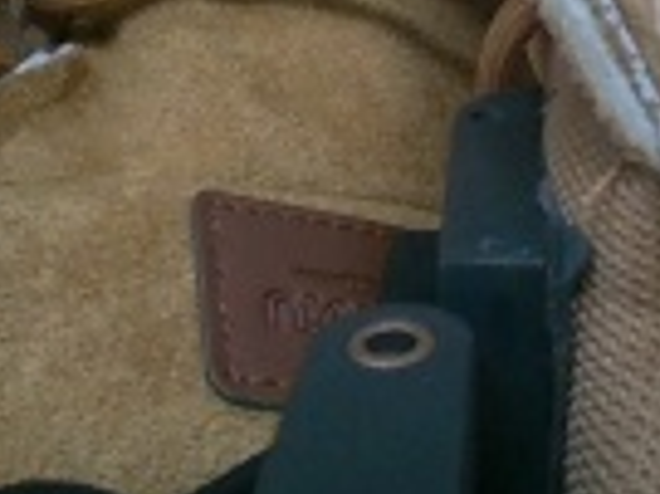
Tell me the distance from the camera to pixel (110, 261).
a: 24.8 cm
b: 11.9 cm
c: 51.6 cm
b
Tell me the distance from the camera to pixel (227, 80).
a: 15.2 cm
b: 7.0 cm
c: 3.2 cm
a
Tell me the distance from the camera to pixel (466, 295).
a: 2.7 cm
b: 4.6 cm
c: 7.8 cm
d: 1.6 cm
c
Tell me the distance from the camera to pixel (442, 85).
a: 15.4 cm
b: 26.0 cm
c: 44.0 cm
a
Tell me the distance from the camera to pixel (90, 286).
a: 11.5 cm
b: 43.4 cm
c: 22.4 cm
a
